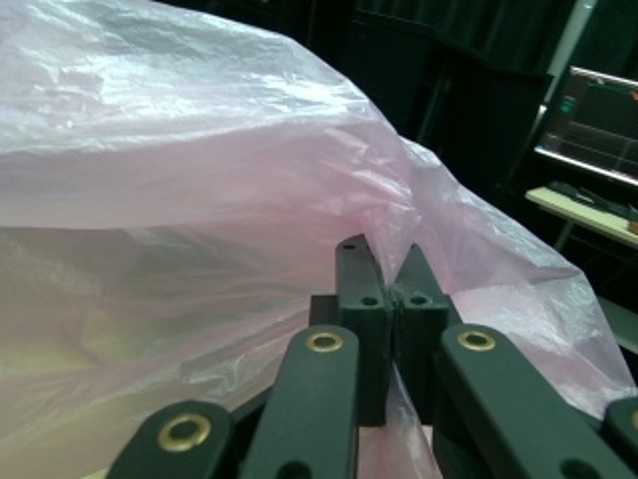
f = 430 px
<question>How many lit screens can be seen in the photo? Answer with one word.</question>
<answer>One</answer>
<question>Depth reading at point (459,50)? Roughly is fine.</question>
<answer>1.74 metres</answer>
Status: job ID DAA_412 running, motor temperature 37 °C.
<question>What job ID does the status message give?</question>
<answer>The job ID is DAA_412.</answer>
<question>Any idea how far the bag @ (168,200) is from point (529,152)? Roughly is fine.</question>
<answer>1.78 metres</answer>
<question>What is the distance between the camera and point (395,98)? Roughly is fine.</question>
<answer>1.64 metres</answer>
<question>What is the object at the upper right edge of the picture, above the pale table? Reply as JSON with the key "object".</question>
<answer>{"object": "monitor"}</answer>
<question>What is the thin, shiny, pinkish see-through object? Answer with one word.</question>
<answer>Bag</answer>
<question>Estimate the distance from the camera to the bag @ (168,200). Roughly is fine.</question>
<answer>0.15 metres</answer>
